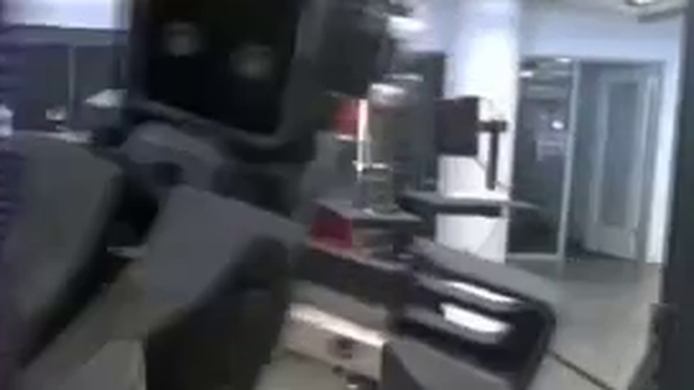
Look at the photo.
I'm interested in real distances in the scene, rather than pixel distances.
Tell me how far it is between the point at 486,47 and the point at 480,77. Answer: Approximately 0.6 ft.
From this vantage point, how far off is the point at 531,54? Answer: Approximately 16.9 ft.
Please report how much more distance separates the camera from the point at 636,31 than from the point at 470,123. Answer: Approximately 3.0 ft.
Determine whether the point at 480,77 is located at a distance greater than 28 ft from the camera. Answer: No.
